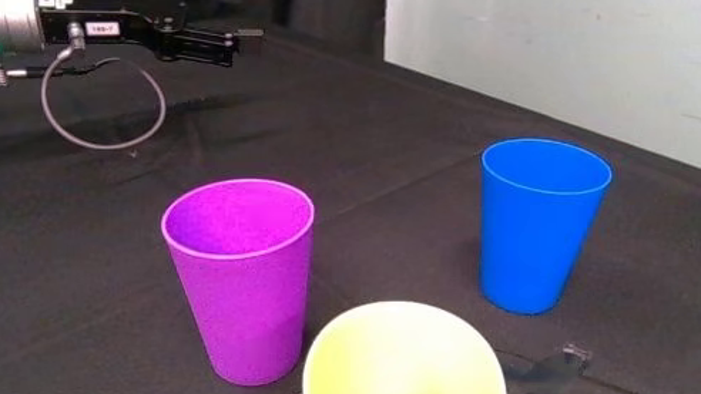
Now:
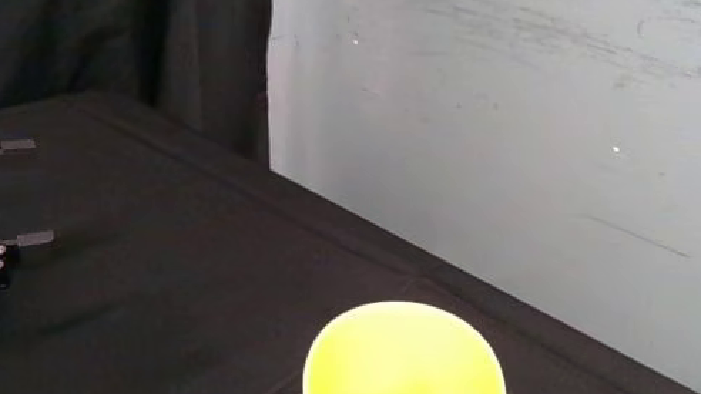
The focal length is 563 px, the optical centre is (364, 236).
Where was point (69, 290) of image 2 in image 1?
[246, 122]
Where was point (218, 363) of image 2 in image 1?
[373, 162]
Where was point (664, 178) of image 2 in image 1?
out of view
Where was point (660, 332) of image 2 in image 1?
out of view
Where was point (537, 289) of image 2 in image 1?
hidden
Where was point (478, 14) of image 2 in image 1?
out of view
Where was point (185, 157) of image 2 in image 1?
[322, 54]
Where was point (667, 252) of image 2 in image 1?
out of view
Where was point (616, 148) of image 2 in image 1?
out of view
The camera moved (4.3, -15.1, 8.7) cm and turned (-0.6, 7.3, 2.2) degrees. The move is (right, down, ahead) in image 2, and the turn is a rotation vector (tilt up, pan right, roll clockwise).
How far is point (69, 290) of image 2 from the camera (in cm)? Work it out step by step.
Same point in image 1: (246, 122)
Lens distortion: small
With the camera's turn undone = (246, 122) rotated by (0.6, -7.3, -2.2) degrees = (164, 118)
Shift in y = 118 - 290 = -172 px
Pixels from centre = 118 - 236 = -118 px
Depth = (focal length * move down - pixels from centre * move ahead) / shift = (563 * (-15.1) - (-118) * 8.7) / (-172) = (-8501.3 - (-1026.6)) / (-172) = -7474.7 / (-172) = 43.5 cm
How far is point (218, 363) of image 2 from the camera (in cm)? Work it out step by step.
Same point in image 1: (373, 162)
Lens distortion: small
With the camera's turn undone = (373, 162) rotated by (0.6, -7.3, -2.2) degrees = (298, 157)
Shift in y = 157 - 363 = -206 px
Pixels from centre = 157 - 236 = -79 px
Depth = (focal length * move down - pixels from centre * move ahead) / shift = (563 * (-15.1) - (-79) * 8.7) / (-206) = (-8501.3 - (-687.3)) / (-206) = -7814 / (-206) = 37.9 cm
